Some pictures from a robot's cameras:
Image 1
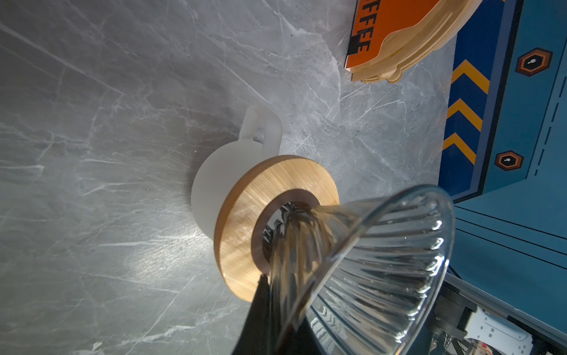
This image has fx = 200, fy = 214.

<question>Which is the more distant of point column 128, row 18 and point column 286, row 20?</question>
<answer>point column 286, row 20</answer>
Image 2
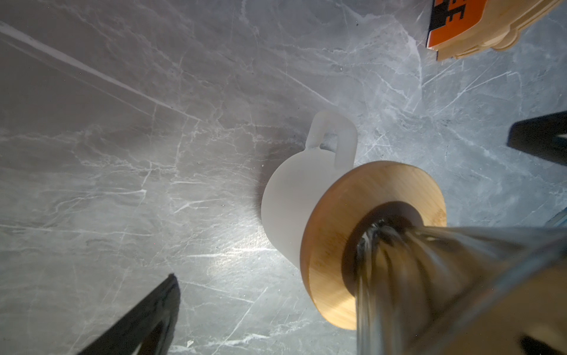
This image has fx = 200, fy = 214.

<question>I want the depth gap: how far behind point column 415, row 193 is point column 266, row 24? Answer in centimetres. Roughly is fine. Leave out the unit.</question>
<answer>5</answer>
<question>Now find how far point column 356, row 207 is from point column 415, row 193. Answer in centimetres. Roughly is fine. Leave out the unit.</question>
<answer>4</answer>
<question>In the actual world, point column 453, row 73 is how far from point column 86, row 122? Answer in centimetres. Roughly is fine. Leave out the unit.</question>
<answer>37</answer>
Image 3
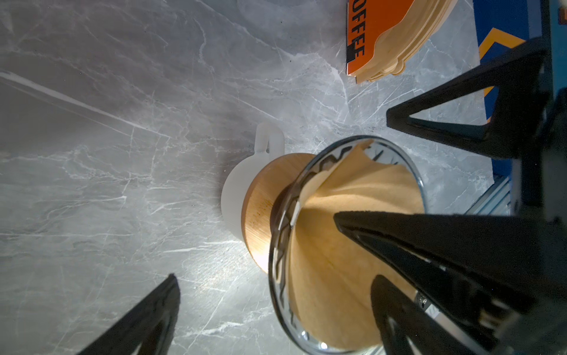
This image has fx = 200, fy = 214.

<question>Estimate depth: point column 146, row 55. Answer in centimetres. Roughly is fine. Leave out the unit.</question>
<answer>19</answer>
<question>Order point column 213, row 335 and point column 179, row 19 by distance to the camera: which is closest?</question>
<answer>point column 179, row 19</answer>
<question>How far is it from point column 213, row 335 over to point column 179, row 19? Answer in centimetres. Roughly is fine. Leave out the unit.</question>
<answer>34</answer>
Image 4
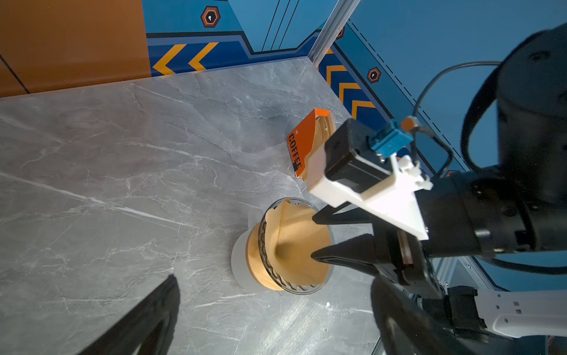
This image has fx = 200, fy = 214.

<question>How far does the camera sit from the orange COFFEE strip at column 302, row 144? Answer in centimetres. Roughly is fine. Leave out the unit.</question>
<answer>48</answer>
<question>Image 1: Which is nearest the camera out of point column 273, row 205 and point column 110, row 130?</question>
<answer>point column 273, row 205</answer>
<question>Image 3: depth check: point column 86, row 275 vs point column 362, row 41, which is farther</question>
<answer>point column 362, row 41</answer>
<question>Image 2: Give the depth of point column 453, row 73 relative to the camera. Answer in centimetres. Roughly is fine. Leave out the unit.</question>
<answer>23</answer>
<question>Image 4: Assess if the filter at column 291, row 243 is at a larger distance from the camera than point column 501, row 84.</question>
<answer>yep</answer>
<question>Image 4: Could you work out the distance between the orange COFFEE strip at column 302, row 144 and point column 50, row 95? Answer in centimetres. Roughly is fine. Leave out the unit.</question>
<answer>48</answer>
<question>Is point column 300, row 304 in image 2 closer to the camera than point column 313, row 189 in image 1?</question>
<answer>nope</answer>
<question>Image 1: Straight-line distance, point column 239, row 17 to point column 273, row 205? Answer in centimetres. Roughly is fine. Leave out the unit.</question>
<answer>17</answer>
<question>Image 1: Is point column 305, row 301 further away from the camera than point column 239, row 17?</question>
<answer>nope</answer>
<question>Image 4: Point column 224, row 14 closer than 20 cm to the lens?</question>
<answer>nope</answer>
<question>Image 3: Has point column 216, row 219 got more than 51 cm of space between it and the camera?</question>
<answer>nope</answer>
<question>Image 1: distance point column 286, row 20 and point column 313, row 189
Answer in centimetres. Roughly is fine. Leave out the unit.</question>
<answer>17</answer>
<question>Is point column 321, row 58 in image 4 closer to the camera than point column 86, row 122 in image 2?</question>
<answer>nope</answer>
